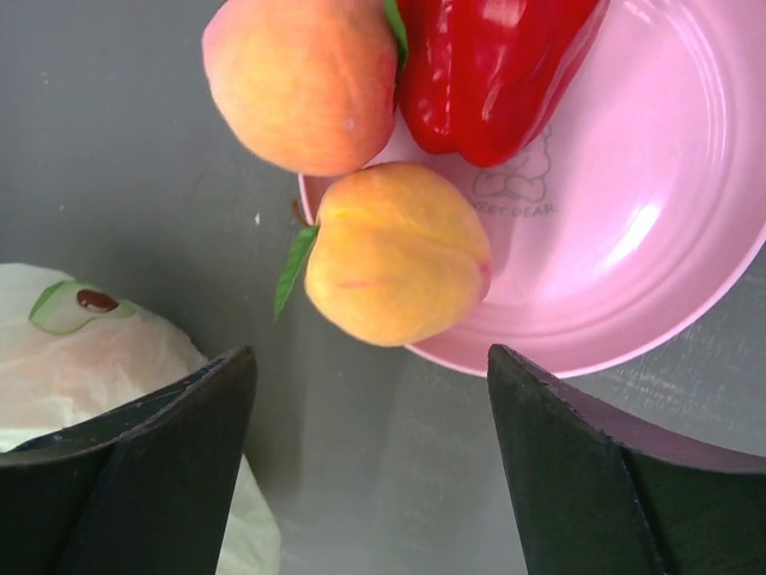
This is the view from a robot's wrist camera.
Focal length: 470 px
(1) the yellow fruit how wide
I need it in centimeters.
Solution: 7.1
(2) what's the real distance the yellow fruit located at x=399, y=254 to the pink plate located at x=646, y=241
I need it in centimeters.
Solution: 11.6
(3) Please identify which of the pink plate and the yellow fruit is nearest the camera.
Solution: yellow fruit
